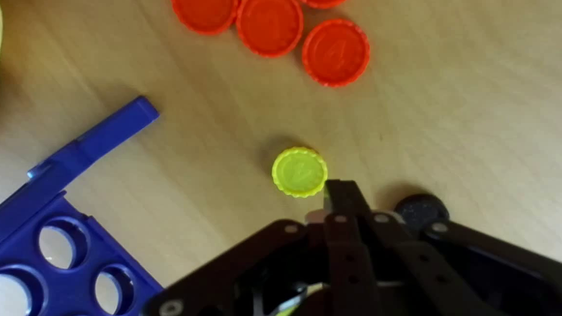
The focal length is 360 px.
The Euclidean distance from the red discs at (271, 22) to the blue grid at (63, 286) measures 15.3 cm.
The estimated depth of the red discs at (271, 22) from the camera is 16.6 cm.
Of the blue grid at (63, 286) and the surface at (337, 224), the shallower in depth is the surface at (337, 224).
